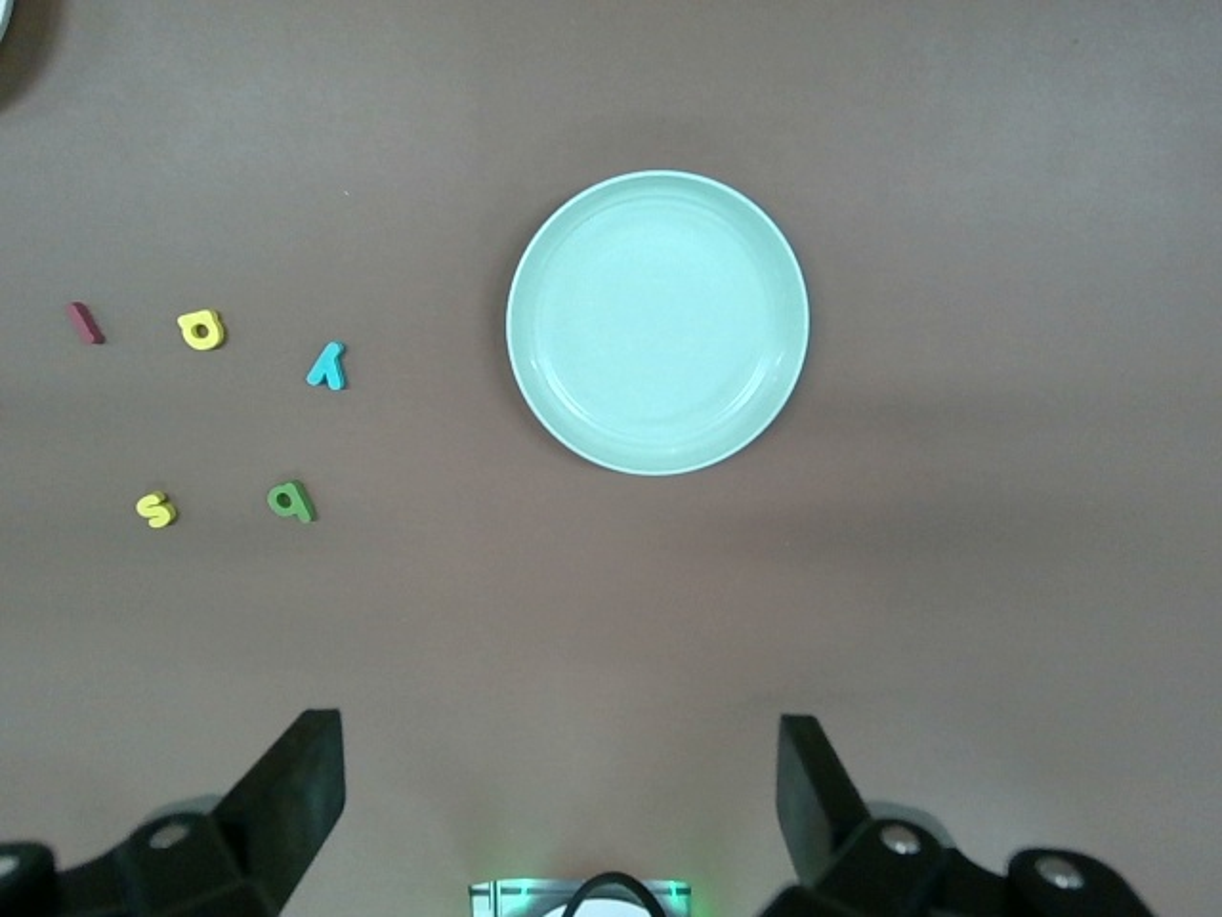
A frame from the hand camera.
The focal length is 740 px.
Prompt: What distance is the blue plate at 659,316 from the camera at? Give it in cm. Digits only.
Response: 50.3

Prompt: Ignore everything else; how wide is the blue plate at 659,316? Give it in cm. Digits only.
Response: 19.8

